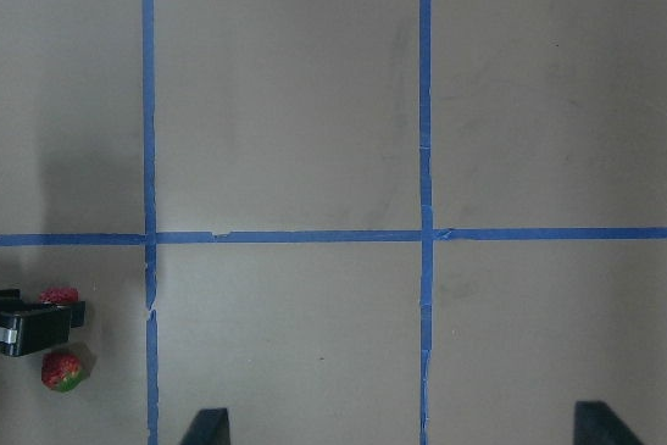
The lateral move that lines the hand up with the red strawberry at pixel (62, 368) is 265mm left.
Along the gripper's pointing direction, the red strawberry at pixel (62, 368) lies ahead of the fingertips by 308mm.
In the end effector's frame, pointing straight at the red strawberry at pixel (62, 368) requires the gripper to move down.
